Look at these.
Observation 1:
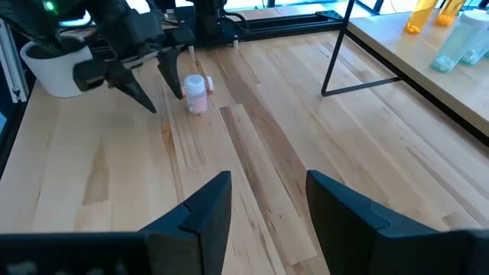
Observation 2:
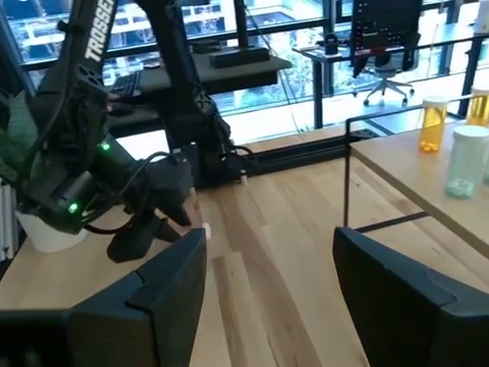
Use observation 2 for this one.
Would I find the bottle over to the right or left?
right
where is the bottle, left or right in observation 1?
right
